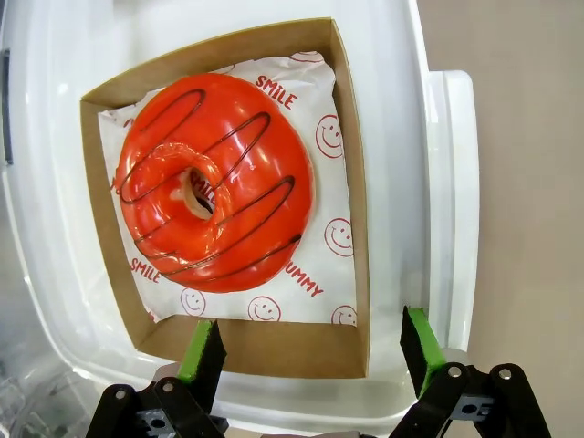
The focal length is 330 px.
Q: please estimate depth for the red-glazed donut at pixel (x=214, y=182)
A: 4.7 in
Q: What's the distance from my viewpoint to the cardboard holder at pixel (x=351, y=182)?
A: 5.1 in
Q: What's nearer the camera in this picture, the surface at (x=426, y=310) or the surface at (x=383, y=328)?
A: the surface at (x=426, y=310)
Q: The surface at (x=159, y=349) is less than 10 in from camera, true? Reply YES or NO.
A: YES
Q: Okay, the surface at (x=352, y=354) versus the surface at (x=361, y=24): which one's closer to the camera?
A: the surface at (x=361, y=24)
